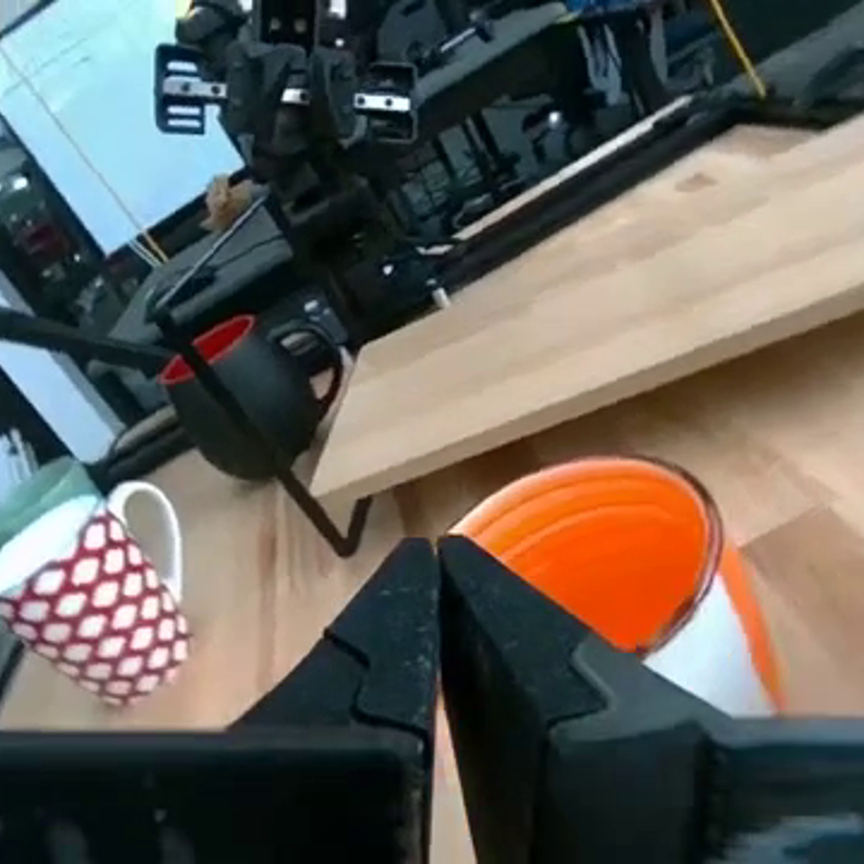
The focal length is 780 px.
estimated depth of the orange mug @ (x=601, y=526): 9 inches
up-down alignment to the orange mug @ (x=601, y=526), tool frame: down 2 inches
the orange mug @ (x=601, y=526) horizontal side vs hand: right
